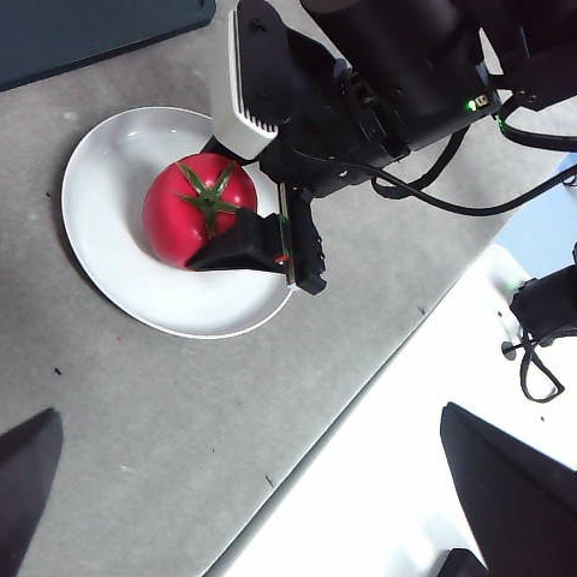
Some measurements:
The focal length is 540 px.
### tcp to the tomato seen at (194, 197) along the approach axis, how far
That'd be 0.246m.

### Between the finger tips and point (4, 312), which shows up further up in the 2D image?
Point (4, 312) is further up in the 2D image.

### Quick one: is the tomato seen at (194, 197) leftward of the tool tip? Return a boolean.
true

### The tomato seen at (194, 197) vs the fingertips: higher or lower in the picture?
The tomato seen at (194, 197) is higher in the picture.

